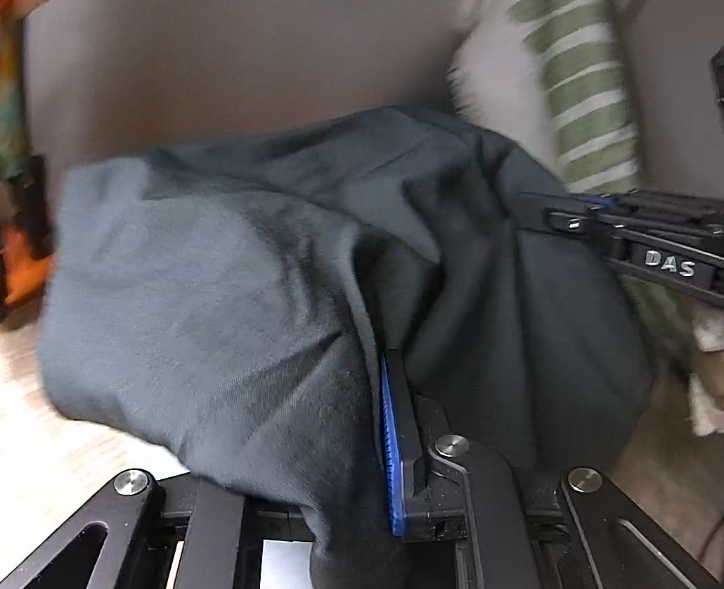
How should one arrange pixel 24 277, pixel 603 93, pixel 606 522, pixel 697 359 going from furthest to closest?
pixel 603 93, pixel 24 277, pixel 697 359, pixel 606 522

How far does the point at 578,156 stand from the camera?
1.475 feet

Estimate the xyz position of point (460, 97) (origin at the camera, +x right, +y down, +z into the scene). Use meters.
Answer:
(0.123, -0.243, 0.487)

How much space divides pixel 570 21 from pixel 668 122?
0.83 meters

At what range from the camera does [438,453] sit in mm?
82

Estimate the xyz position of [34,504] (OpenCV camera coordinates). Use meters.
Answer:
(-0.149, 0.102, 0.139)

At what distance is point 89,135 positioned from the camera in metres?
0.21

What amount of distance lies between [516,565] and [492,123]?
501 mm

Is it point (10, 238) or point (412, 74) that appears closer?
point (10, 238)

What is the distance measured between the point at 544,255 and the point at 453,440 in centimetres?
14.8

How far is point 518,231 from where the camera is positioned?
0.698 feet

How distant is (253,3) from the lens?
0.23 metres

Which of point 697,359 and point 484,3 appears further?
point 484,3

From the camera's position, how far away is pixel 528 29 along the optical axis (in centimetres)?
39.3

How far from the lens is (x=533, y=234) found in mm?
211

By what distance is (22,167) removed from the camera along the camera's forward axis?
0.15 m

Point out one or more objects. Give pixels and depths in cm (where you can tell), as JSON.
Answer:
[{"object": "striped pillow", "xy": [570, 65], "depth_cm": 40.4}, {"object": "dark pants", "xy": [240, 305]}]

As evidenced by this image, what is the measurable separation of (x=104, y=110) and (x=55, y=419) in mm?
175
